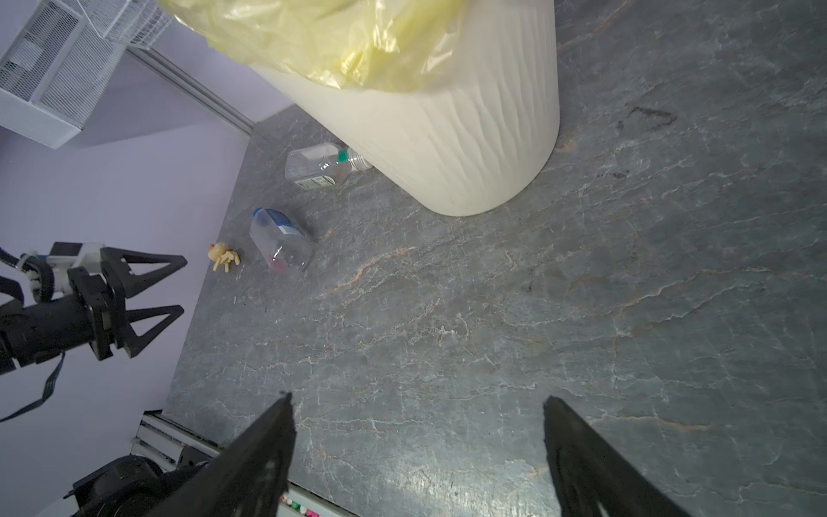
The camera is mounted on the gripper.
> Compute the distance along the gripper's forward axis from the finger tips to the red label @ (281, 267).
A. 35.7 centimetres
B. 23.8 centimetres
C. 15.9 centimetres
A.
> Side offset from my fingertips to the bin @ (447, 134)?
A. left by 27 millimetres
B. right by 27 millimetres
B.
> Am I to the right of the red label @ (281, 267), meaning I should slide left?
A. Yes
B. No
A.
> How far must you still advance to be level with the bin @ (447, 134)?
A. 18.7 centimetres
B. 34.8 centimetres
A.
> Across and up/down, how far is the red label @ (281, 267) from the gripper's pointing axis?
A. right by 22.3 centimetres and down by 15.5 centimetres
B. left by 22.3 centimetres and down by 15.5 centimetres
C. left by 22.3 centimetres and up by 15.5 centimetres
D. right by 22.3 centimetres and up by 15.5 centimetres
B.
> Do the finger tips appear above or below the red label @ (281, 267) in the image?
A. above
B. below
B.
